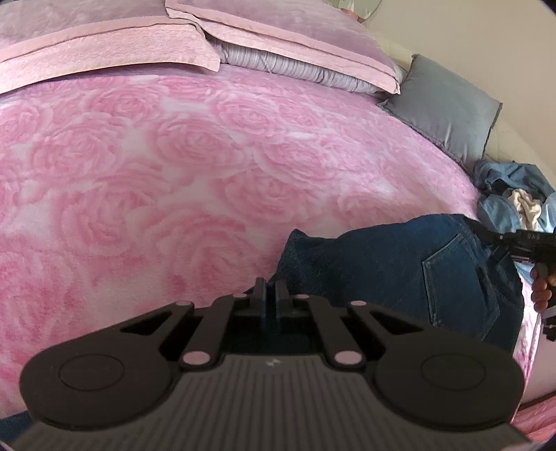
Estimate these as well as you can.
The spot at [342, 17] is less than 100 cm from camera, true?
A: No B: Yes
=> B
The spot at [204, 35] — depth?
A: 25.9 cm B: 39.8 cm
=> B
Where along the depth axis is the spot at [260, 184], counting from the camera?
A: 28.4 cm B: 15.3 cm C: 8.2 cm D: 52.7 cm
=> A
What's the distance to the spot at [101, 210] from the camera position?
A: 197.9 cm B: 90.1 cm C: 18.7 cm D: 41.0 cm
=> C
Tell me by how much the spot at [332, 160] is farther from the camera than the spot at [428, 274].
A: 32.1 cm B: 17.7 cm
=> B
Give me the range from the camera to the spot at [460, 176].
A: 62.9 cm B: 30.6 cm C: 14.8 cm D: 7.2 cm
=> A
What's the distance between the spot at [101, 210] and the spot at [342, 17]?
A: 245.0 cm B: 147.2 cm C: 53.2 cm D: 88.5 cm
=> D
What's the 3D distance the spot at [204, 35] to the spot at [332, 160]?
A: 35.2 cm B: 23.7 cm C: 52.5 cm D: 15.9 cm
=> A
